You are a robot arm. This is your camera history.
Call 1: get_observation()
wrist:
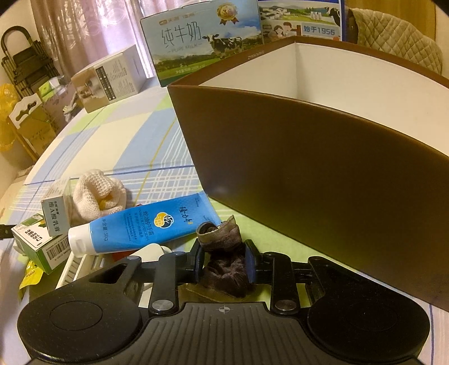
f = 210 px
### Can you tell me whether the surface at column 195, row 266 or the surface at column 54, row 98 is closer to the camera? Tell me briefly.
Should be the surface at column 195, row 266.

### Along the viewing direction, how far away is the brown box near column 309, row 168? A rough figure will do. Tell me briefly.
I'd say 105 millimetres.

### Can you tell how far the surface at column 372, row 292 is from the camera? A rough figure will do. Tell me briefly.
Maybe 54 millimetres.

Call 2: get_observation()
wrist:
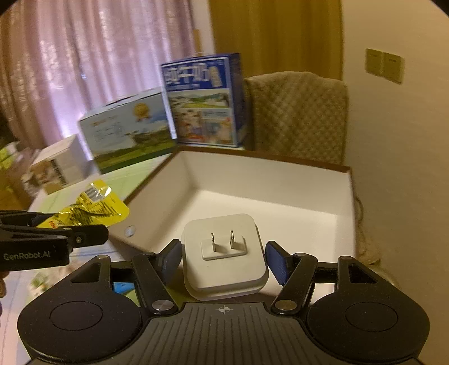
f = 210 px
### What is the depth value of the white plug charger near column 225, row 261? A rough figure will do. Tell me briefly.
It's roughly 125 millimetres from the lens.

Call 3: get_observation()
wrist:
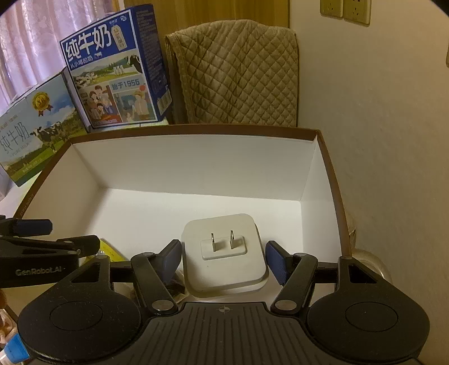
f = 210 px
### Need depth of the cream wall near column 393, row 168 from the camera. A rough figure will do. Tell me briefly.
It's roughly 419 millimetres from the lens.

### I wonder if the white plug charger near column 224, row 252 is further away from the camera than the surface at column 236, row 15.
no

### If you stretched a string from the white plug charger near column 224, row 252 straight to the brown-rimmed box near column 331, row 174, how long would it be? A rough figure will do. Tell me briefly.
roughly 112 millimetres

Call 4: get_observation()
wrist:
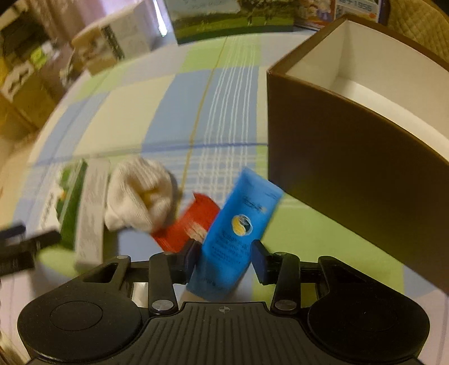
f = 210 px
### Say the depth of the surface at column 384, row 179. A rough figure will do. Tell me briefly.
I'd say 95 millimetres.

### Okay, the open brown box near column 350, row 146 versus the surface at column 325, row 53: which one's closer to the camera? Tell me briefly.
The open brown box near column 350, row 146, I think.

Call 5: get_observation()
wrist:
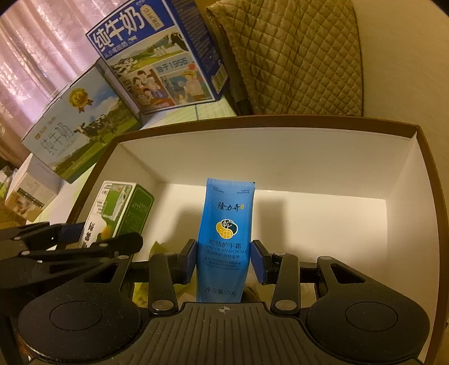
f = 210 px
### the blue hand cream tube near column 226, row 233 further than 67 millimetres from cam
yes

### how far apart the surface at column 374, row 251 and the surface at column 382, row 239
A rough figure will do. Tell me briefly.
17 millimetres or so.

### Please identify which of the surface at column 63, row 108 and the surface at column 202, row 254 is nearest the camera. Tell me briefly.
The surface at column 202, row 254, by the look of it.

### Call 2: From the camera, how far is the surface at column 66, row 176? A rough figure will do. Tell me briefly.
The camera is 571 millimetres from the surface at column 66, row 176.

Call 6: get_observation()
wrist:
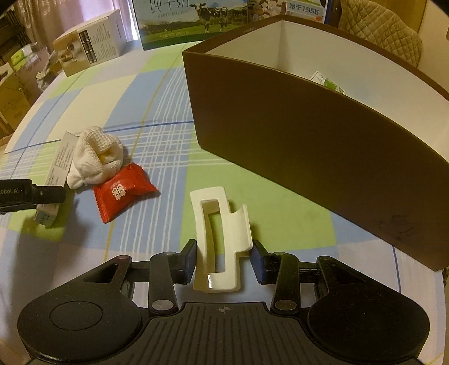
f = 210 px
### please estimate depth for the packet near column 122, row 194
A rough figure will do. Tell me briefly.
Estimated at 191 millimetres.

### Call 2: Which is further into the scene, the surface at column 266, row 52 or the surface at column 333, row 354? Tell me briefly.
The surface at column 266, row 52 is the more distant one.

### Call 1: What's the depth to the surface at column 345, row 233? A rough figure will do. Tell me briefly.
I'd estimate 118 millimetres.

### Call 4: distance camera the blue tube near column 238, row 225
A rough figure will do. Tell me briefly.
That's 150 millimetres.

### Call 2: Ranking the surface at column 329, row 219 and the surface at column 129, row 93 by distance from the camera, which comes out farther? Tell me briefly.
That's the surface at column 129, row 93.

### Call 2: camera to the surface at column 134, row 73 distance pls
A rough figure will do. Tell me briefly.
Maybe 1237 millimetres.

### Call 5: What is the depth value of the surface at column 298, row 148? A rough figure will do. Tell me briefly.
The surface at column 298, row 148 sits about 178 millimetres away.

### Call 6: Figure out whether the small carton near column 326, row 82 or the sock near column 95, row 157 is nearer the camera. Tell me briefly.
The sock, it seems.

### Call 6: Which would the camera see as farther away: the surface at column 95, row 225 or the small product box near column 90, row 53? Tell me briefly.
It's the small product box near column 90, row 53.

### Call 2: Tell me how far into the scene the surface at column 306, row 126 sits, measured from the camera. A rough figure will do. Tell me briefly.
I'd estimate 711 millimetres.

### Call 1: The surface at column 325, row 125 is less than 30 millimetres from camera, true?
no

